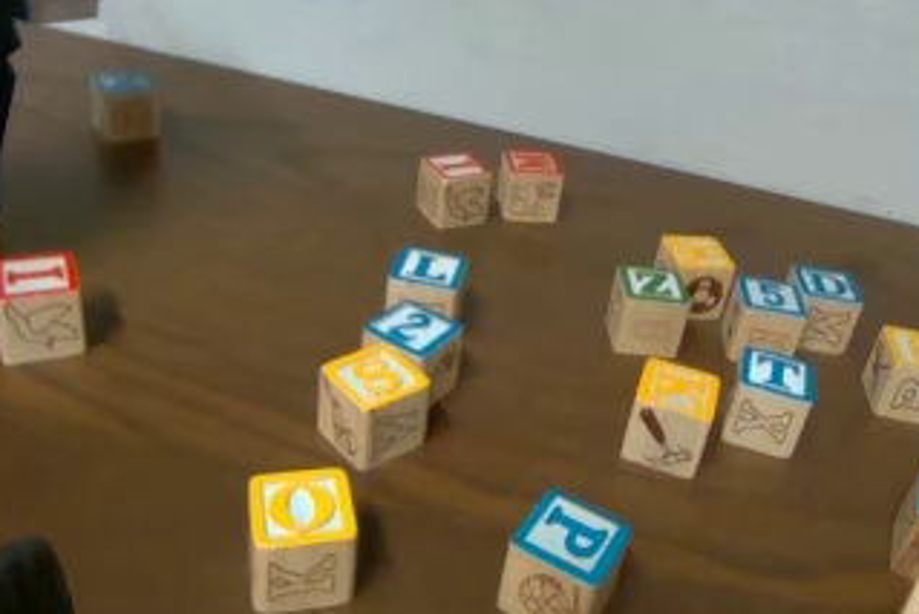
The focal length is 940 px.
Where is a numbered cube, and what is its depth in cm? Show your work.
Pixel: (563, 557)
Opposite edges: (511, 542), (612, 592)
Size in pixels = sqrt((612 - 511)^2 + (592 - 542)^2) = 113 px
Real size: about 3.3 cm
Depth = focal length * real size / size in pixels = 940 * 3.3 / 113 = 27.5 cm
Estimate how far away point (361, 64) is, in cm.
63.0
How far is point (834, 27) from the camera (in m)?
0.558
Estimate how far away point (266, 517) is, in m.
0.272
